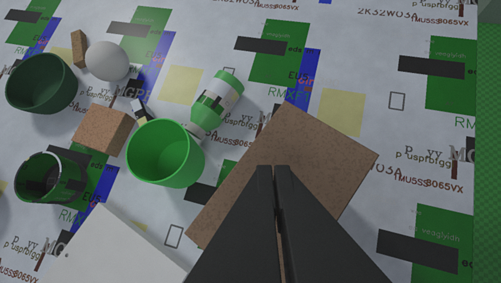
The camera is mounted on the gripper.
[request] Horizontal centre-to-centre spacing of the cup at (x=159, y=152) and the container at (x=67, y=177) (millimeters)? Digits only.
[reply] 189
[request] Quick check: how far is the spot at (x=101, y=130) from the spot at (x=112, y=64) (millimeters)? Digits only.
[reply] 109
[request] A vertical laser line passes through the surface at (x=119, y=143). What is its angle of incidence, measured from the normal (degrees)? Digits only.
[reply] 90
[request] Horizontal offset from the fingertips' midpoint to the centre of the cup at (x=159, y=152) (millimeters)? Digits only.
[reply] 171
